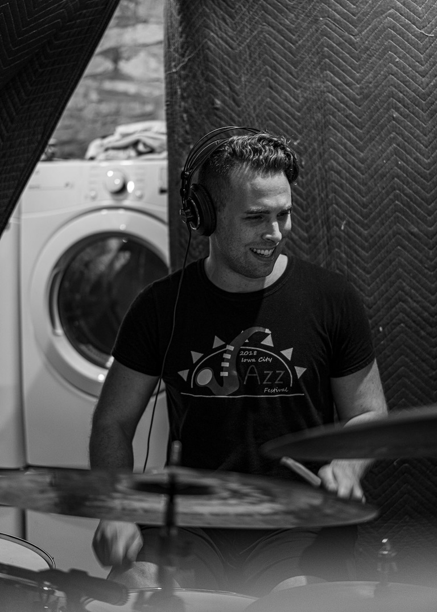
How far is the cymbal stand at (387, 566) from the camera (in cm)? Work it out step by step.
Endpoints: (387, 538), (383, 594)
True size ≈ 5.8 cm
Size in the image = √((387 - 383)² + (594 - 538)²) = 56 px
Focal length ≈ 690 px
Distance = focal length × true size / size in the image = 690 × 5.8 / 56 = 71.5 cm
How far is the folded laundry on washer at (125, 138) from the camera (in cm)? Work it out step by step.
Endpoints: (86, 149), (166, 137)
True size ≈ 25.9 cm
Size in the image = √((166 - 86)² + (149 - 137)²) = 81 px
Distance = focal length × true size / size in the image = 690 × 25.9 / 81 = 220.6 cm
